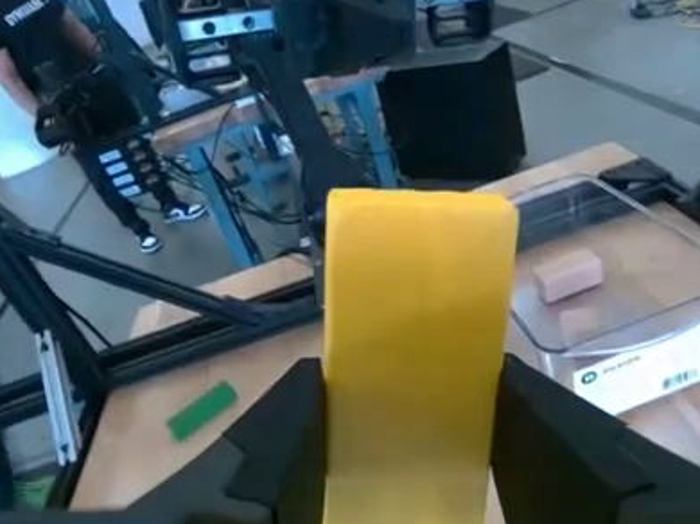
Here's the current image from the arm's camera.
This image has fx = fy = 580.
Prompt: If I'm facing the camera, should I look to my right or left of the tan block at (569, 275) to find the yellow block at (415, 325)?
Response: right

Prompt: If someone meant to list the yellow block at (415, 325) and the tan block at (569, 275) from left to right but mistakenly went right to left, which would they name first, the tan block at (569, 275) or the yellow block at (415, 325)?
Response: the tan block

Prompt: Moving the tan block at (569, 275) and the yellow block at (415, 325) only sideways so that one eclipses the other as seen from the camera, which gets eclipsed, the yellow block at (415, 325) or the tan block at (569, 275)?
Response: the tan block

